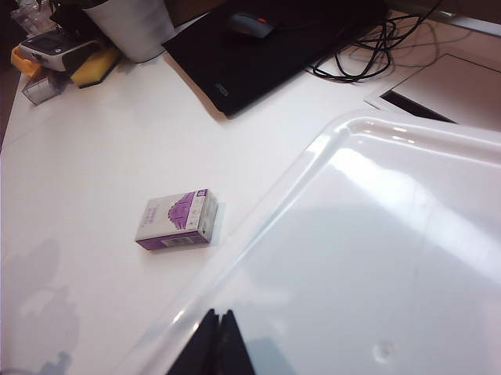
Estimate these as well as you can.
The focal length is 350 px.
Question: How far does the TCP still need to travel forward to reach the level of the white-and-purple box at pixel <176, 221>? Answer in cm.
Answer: 21.9cm

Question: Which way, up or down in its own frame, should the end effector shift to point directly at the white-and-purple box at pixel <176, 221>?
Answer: down

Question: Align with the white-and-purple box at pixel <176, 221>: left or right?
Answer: left

